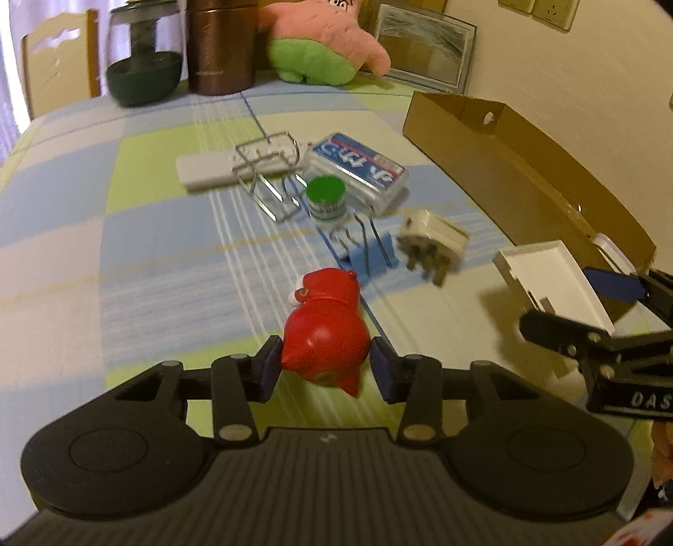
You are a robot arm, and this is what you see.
The red toy has a width of 0.040 m.
Measured from the camera, the blue binder clip at column 370, row 260 is 0.218 m away.
